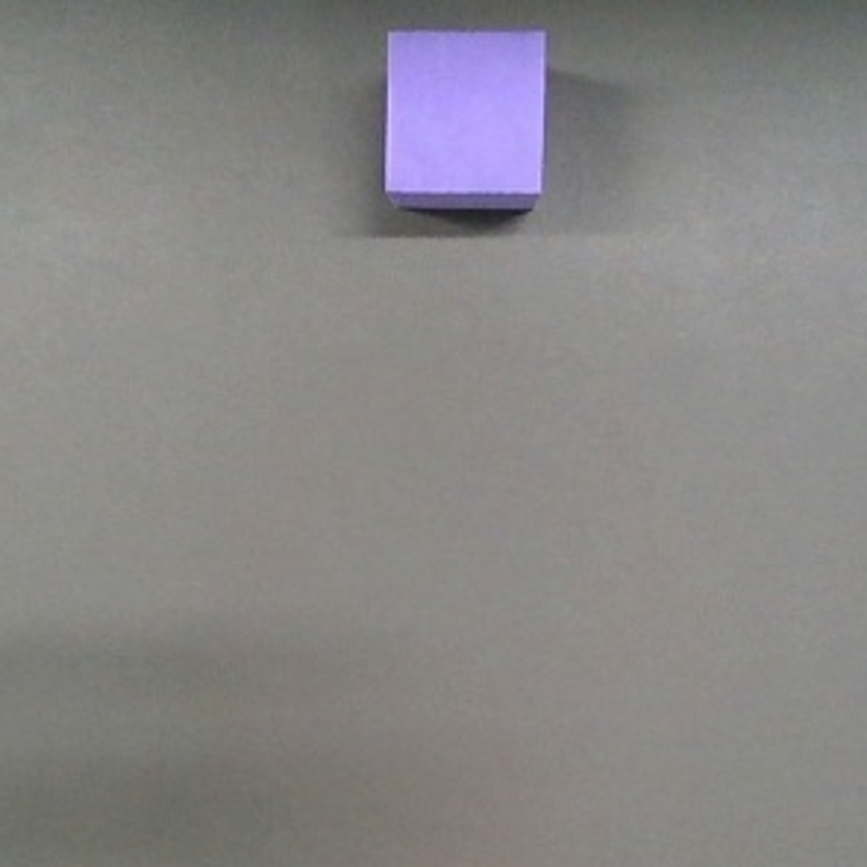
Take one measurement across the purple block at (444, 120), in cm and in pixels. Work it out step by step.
Physical span: about 6.2 cm
Edge pixels: (386, 120), (545, 120)
Span in the image = 545 - 386 = 159 px
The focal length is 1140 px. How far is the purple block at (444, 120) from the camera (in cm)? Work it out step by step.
Depth = focal length * physical span / span in the image = 1140 * 6.2 / 159 = 44.5 cm
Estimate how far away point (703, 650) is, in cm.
53.4
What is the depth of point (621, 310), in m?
0.51
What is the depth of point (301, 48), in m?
0.49
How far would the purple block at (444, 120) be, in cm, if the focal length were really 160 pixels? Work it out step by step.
Depth = focal length * physical span / span in the image = 160 * 6.2 / 159 = 6.2 cm
